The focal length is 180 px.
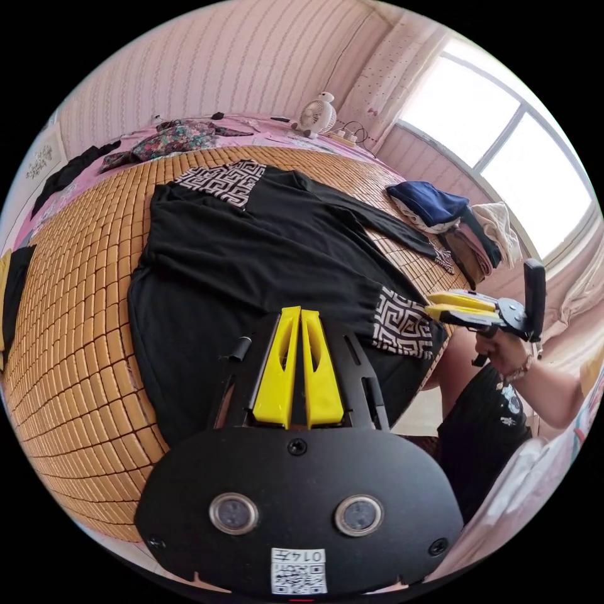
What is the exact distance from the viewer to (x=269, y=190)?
1.005ft

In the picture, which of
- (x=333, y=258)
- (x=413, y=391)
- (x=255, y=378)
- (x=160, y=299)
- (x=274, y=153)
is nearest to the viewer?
(x=255, y=378)

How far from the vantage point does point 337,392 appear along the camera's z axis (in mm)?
69

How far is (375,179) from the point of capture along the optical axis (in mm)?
585

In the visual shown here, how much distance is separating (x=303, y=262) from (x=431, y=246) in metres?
0.414

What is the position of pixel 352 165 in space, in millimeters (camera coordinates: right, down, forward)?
(199, -597, 589)

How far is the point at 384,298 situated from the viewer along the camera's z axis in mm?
257

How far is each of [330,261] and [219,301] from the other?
0.534ft

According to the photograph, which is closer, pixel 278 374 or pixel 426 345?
pixel 278 374

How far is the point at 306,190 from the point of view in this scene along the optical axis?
34.2 cm

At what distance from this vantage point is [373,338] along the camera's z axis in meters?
0.220

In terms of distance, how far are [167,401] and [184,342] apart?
0.203ft

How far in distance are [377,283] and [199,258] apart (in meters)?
0.256

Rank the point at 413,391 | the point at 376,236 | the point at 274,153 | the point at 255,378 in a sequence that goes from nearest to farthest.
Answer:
the point at 255,378
the point at 413,391
the point at 376,236
the point at 274,153

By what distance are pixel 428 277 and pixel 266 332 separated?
423 millimetres

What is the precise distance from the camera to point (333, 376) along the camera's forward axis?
0.249 feet

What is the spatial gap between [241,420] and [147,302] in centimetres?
18.6

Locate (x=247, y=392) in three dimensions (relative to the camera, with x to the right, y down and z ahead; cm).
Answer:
(-2.4, 3.5, 6.6)

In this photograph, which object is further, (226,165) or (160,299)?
(226,165)

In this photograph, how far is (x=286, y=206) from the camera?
0.981ft

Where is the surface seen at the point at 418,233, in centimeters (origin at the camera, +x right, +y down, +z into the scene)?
(32.8, -21.5, 42.9)

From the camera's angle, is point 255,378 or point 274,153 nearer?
point 255,378

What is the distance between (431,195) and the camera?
470 millimetres
